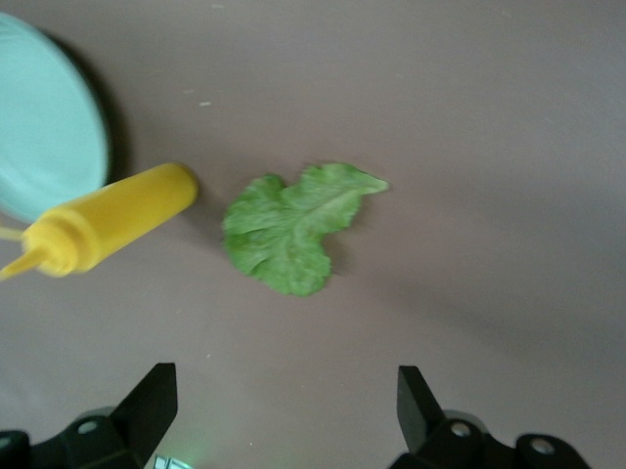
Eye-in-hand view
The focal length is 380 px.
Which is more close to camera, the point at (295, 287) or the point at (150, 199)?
point at (150, 199)
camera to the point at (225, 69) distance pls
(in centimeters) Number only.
31.9
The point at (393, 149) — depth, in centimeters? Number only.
31.1
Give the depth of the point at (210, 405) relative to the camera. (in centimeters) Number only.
50.0
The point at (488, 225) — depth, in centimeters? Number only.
31.6
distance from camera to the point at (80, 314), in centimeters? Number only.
49.3
